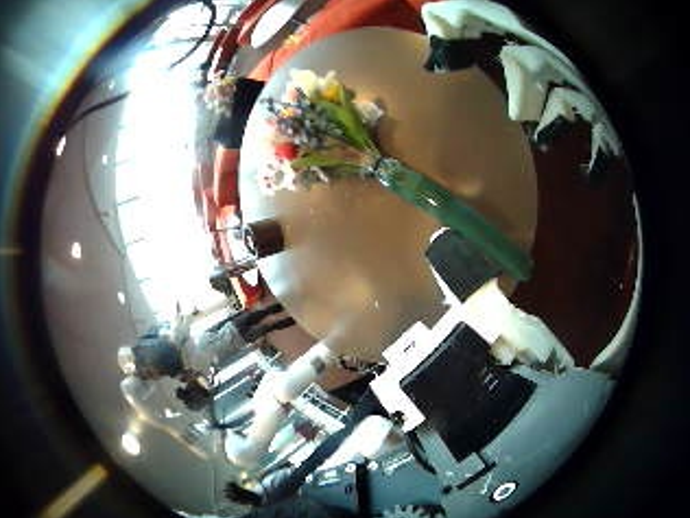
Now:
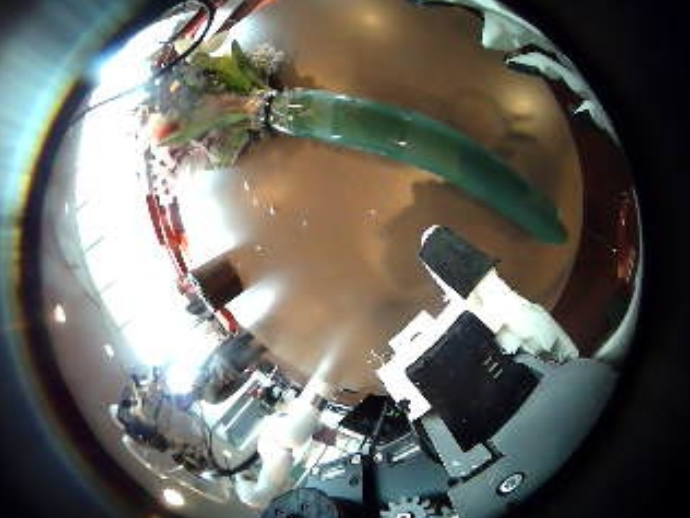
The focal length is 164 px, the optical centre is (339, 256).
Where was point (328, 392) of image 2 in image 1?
[328, 356]
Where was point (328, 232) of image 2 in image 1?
[362, 203]
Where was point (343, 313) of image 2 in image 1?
[361, 265]
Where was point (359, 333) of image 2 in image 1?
[369, 283]
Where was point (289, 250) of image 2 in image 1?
[334, 214]
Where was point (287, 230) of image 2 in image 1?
[336, 200]
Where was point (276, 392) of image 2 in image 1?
hidden
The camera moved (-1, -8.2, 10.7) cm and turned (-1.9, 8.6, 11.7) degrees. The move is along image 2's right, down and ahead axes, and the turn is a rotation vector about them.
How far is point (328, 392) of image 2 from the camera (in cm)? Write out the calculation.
In image 1: (328, 356)
Lens distortion: too large to triangulate
Depth ≈ 44.3 cm
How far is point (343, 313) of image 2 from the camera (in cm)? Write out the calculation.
In image 1: (361, 265)
Lens distortion: small
Corrected for the turn = (361, 265) rotated by (1.9, -8.6, -11.7) degrees = (337, 257)
Shift in y = 257 − 313 = -56 px
Pixels from centre = 257 − 256 = 1 px
Depth = (focal length × move down − pixels from centre × move ahead) / shift = (164 × (-8.2) − 1 × 10.7) / (-56) = (-1344.8 − 10.7) / (-56) = -1355.5 / (-56) = 24.2 cm
